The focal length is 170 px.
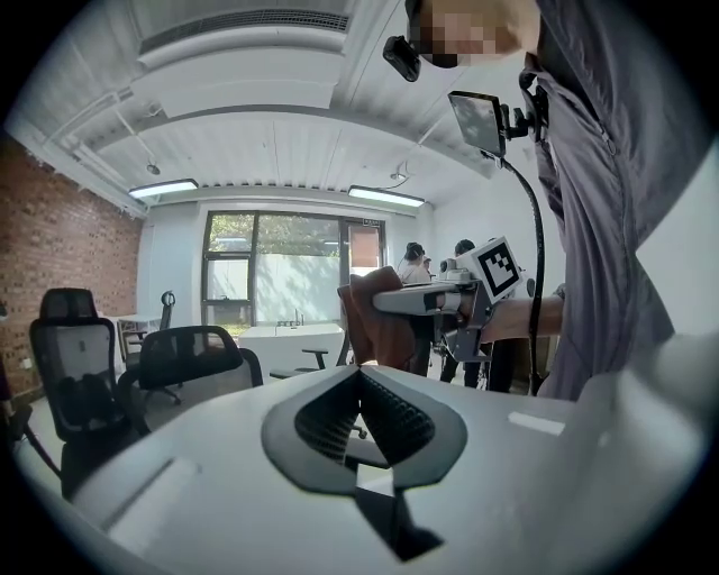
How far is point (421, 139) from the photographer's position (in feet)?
5.158

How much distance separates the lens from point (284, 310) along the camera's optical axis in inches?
115.05

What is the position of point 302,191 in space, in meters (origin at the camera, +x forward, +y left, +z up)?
(2.738, 1.005, 1.640)

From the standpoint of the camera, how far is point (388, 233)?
348.7 cm

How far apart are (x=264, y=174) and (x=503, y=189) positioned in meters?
3.645

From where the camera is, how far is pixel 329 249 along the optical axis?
130.84 inches

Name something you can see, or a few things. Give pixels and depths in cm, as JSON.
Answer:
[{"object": "cloth", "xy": [376, 320], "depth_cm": 20.4}]

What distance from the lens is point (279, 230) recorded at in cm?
301.1

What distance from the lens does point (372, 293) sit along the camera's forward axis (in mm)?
208

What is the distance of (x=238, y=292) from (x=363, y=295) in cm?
326.7

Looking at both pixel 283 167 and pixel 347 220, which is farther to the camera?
pixel 347 220

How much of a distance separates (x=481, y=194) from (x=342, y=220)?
2.651 m

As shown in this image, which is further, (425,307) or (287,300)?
(287,300)

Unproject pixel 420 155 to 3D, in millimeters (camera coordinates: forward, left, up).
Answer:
(1846, -808, 1676)

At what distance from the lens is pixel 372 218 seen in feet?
10.949

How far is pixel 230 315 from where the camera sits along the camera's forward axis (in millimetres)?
2574

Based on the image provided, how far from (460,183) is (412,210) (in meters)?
1.139

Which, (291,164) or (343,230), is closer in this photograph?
(291,164)
